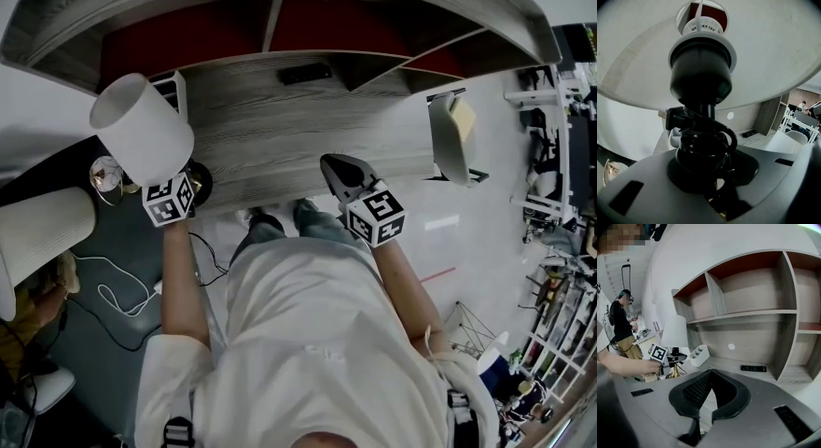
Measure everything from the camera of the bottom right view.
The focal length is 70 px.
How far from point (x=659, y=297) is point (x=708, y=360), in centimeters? 120.3 cm
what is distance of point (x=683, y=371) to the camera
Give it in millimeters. 485 mm
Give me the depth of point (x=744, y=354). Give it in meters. 0.406 m
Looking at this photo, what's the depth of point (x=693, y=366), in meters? 0.511 m
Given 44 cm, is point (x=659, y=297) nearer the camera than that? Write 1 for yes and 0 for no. 0
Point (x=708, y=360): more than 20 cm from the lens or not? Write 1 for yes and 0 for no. 1
